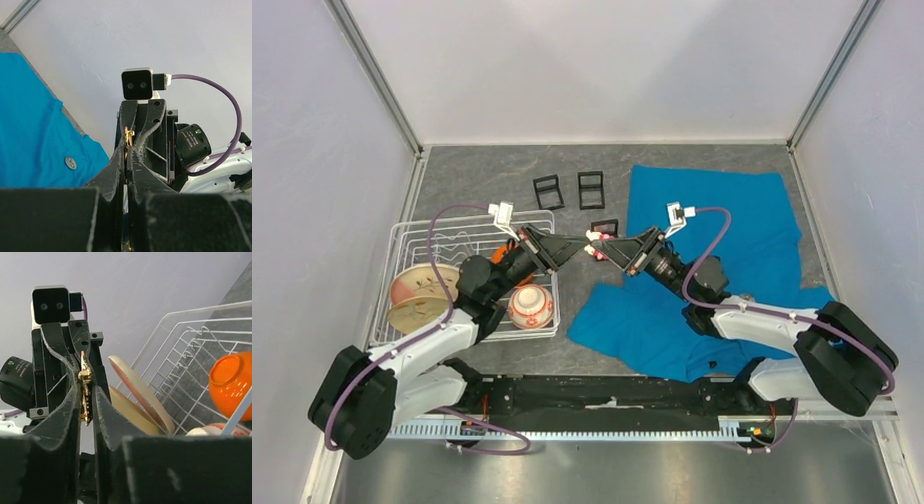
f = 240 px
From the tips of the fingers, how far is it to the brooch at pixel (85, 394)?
0.012m
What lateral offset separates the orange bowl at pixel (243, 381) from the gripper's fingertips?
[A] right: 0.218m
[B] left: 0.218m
A
